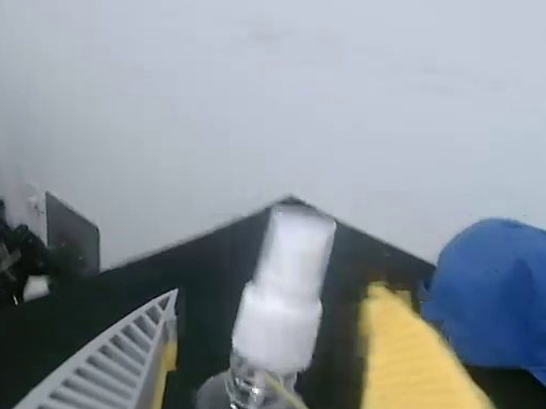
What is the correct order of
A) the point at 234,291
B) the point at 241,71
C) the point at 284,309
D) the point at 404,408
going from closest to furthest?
the point at 404,408
the point at 284,309
the point at 234,291
the point at 241,71

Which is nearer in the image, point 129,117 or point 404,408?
point 404,408

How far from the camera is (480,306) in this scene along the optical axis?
458 millimetres

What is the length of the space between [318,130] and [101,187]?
0.645 meters

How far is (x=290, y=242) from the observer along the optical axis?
17.7 cm

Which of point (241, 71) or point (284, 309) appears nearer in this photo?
point (284, 309)

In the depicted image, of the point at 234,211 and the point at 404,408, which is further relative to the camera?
the point at 234,211

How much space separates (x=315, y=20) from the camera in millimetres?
657

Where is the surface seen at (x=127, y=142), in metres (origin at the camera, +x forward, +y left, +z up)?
(1.022, 0.308, 0.132)

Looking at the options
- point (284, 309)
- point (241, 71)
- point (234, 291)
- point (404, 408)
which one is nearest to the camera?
point (404, 408)

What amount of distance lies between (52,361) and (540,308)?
1.415ft

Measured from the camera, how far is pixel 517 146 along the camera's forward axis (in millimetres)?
539

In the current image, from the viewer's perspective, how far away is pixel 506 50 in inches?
20.57

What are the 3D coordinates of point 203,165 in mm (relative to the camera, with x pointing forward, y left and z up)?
(884, 127, 72)

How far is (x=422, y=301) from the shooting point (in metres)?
0.552

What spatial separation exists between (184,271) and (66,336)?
0.155 meters

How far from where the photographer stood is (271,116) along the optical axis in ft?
2.449

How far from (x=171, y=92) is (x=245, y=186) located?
0.755 feet

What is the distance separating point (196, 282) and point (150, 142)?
19.47 inches

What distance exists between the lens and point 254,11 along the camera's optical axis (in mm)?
717

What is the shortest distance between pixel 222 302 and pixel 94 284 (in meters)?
0.142

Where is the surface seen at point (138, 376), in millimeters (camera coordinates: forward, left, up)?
(94, 26, -34)

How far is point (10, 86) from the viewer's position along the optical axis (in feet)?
4.245
